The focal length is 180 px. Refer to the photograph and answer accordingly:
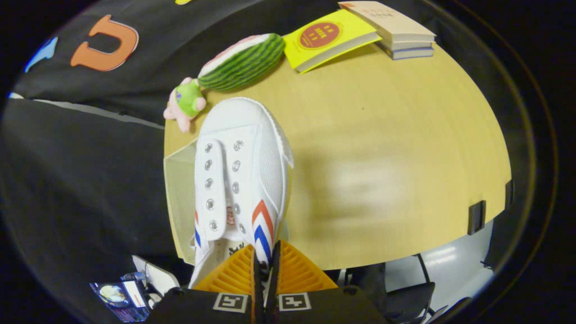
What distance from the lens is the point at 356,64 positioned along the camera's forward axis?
421 millimetres

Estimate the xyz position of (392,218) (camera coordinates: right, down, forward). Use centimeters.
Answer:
(22.3, 12.8, 31.3)

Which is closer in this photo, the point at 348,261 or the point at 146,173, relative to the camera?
the point at 348,261

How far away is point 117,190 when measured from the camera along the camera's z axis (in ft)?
2.125

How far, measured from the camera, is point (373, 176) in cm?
35.2

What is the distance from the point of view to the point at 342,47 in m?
0.357

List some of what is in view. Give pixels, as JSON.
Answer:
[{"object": "clear storage box", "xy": [180, 191]}]

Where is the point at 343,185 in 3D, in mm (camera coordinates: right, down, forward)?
(118, 54, 370)

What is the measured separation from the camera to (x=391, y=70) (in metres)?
0.381

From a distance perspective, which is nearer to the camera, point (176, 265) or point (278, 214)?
point (278, 214)

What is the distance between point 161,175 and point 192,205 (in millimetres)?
769

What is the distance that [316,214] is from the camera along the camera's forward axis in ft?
1.226

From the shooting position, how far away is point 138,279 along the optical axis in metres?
0.536

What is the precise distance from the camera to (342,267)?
320 mm

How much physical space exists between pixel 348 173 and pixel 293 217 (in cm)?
16.4

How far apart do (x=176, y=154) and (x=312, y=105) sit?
1.176 feet

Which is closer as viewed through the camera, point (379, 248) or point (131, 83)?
point (379, 248)

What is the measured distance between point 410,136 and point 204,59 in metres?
0.781
